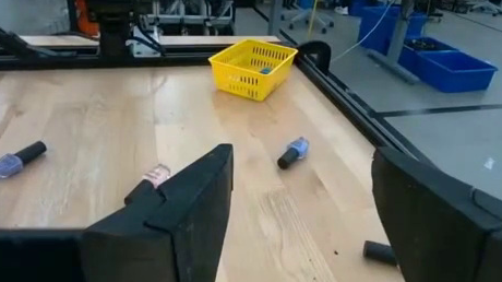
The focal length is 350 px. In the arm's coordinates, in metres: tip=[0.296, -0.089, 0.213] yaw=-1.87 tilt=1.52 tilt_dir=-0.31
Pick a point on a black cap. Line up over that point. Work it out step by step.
Black cap: pixel (35, 150)
Spot straight below the gripper: below the picture
Gap right in the picture ~ -0.259 m
Gap up in the picture ~ 0.253 m
Picture right, in the arm's axes = (cos(yaw), sin(yaw)) = (cos(-1.87), sin(-1.87)) = (-0.295, -0.956)
Picture up, in the arm's axes = (-sin(yaw), cos(yaw)) = (0.956, -0.295)
Move = gap right * picture right + gap up * picture up = -0.259 * (-0.295, -0.956) + 0.253 * (0.956, -0.295) = (0.318, 0.173) m
Goal = tip + move = (0.296, -0.089) + (0.318, 0.173) = (0.614, 0.084) m
Length of the move = sqrt(0.318**2 + 0.173**2) = 0.362 m
Lined up already (within 0.02 m)? 0.362 >= 0.02, so no
